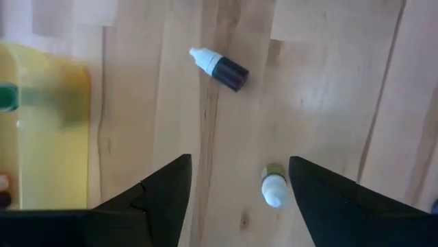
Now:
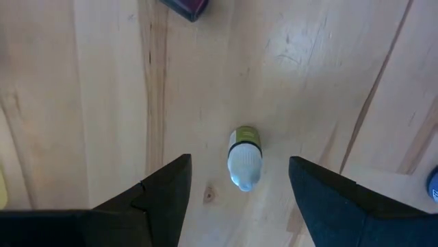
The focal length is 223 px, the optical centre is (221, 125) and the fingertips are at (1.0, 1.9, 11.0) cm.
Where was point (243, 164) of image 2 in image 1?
[272, 189]
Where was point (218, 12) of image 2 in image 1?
[253, 86]
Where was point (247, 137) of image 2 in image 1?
[275, 170]
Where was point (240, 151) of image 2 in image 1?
[270, 181]
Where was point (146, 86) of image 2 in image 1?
[201, 135]
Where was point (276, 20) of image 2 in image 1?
[293, 89]
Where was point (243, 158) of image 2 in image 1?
[273, 185]
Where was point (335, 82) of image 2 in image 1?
[338, 132]
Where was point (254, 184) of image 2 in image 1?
[282, 203]
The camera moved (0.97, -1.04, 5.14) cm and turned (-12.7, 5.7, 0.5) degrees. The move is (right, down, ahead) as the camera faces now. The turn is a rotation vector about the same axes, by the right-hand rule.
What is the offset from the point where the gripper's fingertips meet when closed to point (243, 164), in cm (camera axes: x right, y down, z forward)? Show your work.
Same point in image 1: (272, 189)
Lens distortion: small
Corrected for the turn = (272, 189) rotated by (12.7, -5.7, -0.5) degrees = (248, 137)
Parallax in y = 137 - 164 = -27 px
Pixels from centre = 137 - 125 = 12 px
Depth = (focal length * move down - pixels from centre * move ahead) / parallax = (223 * (-1.04) - 12 * 5.14) / (-27) = (-231.92 - 61.68) / (-27) = -293.6 / (-27) = 10.9 cm
Right of the camera = (x - centre x) * depth / focal length = (243 - 221) * 10.9 / 223 = 1.1 cm
Down from the camera = (y - centre y) * depth / focal length = (164 - 125) * 10.9 / 223 = 1.9 cm
From the fingertips = (right, down, depth) - fingertips = (1.1, 1.9, 10.9) - (1.0, 1.9, 11.0) = (0.1, 0.0, -0.1) cm
If I closed now, would that point be between the fingertips? yes
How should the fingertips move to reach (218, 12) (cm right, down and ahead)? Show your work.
Same point in image 1: (253, 86)
Lens distortion: small
Corrected for the turn = (253, 86) rotated by (12.7, -5.7, -0.5) degrees = (231, 33)
Parallax in y = 33 - 12 = 21 px
Pixels from centre = 33 - 125 = -92 px
Depth = (focal length * move down - pixels from centre * move ahead) / parallax = (223 * (-1.04) - (-92) * 5.14) / 21 = (-231.92 - (-472.88)) / 21 = 240.96 / 21 = 11.5 cm
Right of the camera = (x - centre x) * depth / focal length = (218 - 221) * 11.5 / 223 = -0.2 cm
Down from the camera = (y - centre y) * depth / focal length = (12 - 125) * 11.5 / 223 = -5.8 cm
From the fingertips = (right, down, depth) - fingertips = (-0.2, -5.8, 11.5) - (1.0, 1.9, 11.0) = (-1.2, -7.7, 0.5) cm
If I closed now, would that point be between the fingertips? no
